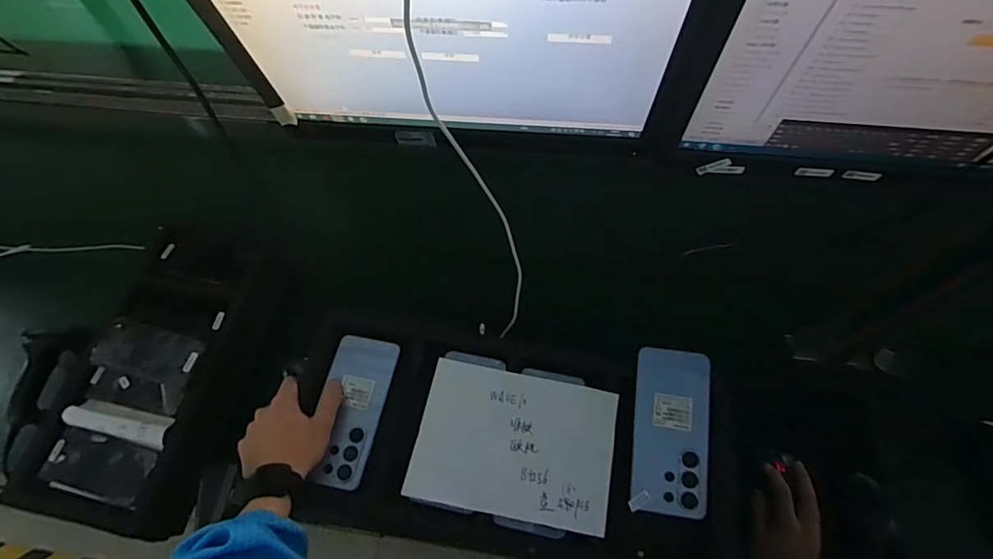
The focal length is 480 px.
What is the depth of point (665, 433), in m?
0.515
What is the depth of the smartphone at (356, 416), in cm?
55.0
